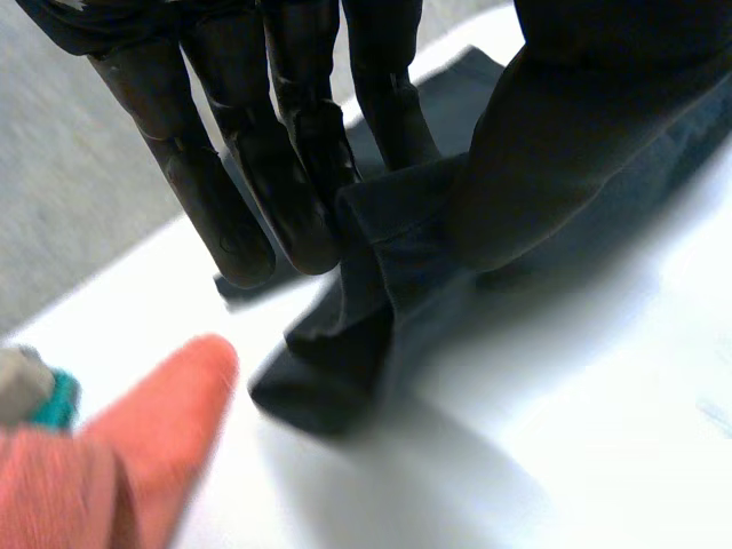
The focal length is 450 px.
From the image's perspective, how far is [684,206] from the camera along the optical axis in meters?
0.284

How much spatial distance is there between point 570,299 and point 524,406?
0.251 ft

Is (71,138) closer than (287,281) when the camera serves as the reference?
No

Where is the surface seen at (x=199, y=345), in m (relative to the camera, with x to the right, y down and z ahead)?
(-0.118, 0.048, 0.316)

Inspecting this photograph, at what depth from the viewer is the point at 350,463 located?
0.230 metres

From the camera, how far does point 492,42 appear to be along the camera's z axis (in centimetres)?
68.6

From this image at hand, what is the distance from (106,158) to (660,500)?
681 millimetres

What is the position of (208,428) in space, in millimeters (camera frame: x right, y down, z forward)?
(-95, 90, 267)

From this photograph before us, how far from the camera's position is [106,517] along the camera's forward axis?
0.631 feet

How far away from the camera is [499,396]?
0.754 ft

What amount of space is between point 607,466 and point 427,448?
0.080 metres

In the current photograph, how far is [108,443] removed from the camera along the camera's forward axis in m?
0.262

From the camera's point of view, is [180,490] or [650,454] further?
[180,490]

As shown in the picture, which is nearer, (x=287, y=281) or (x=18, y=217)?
(x=287, y=281)

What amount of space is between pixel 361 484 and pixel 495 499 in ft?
0.210

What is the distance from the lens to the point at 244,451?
0.256m

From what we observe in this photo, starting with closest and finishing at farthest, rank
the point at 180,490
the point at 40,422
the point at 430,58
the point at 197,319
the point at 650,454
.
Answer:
the point at 650,454 → the point at 180,490 → the point at 40,422 → the point at 197,319 → the point at 430,58

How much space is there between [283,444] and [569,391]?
154 mm

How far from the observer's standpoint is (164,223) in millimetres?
667

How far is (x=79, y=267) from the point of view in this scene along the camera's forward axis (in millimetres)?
617

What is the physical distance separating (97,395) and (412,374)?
0.280 m

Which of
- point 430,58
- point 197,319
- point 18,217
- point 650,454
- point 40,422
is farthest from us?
point 430,58

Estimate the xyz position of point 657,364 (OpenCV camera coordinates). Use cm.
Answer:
(14.0, 4.2, 21.5)
